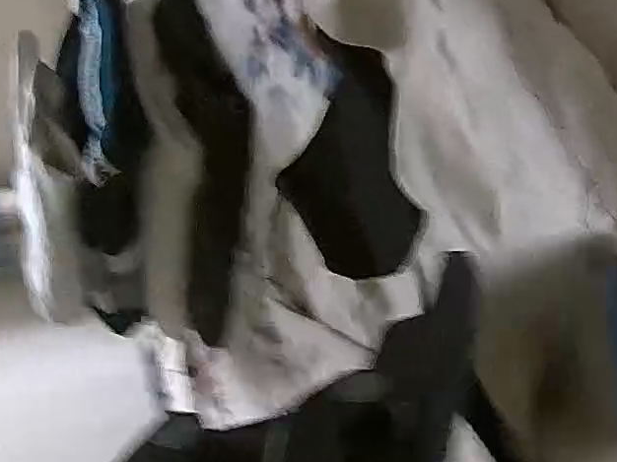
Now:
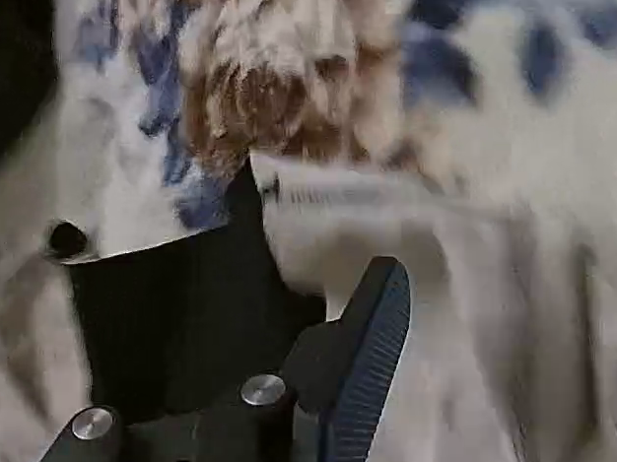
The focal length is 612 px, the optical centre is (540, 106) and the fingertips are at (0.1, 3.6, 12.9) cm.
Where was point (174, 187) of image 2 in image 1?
[319, 86]
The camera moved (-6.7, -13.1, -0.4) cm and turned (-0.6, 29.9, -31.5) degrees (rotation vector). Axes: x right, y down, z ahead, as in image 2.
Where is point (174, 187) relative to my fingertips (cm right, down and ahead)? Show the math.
In image 1: (319, 86)
Lens distortion: significant, but it mostly cancels in the depth
With the camera's turn undone = (319, 86) rotated by (0.6, -29.9, 31.5) degrees = (-84, -202)
Disparity in y = -202 - 187 = -389 px
Pixels from centre = -202 - 106 = -308 px
Depth = (focal length * move down - pixels from centre * move ahead) / disparity = (612 * (-13.1) - (-308) * (-0.4)) / (-389) = (-8017.2 - 123.2) / (-389) = -8140.4 / (-389) = 20.9 cm
Right of the camera ≈ -14.5 cm
Down from the camera ≈ 3.2 cm
Offset = (right, down, depth) - fingertips = (-14.5, 3.2, 20.9) - (0.1, 3.6, 12.9) = (-14.6, -0.4, 8.0) cm
Would closing now pinch that exact spot? no
